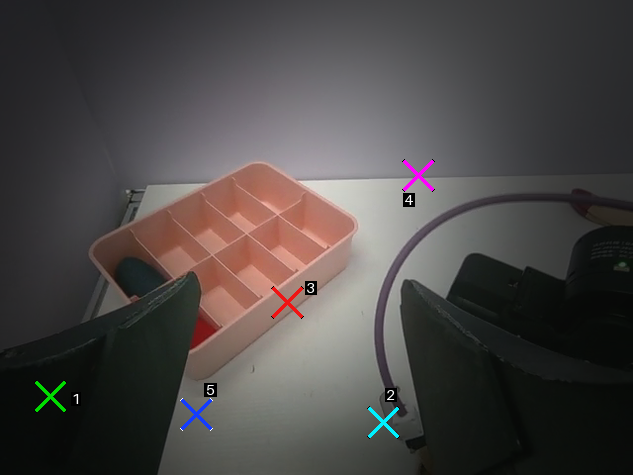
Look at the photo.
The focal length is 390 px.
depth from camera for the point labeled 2 That's 44.1 cm.
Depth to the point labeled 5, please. Estimated at 44.5 cm.
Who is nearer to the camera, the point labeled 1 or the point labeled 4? The point labeled 1 is nearer.
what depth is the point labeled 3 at Looks like 51.4 cm.
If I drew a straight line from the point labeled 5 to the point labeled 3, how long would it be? Just about 17.0 cm.
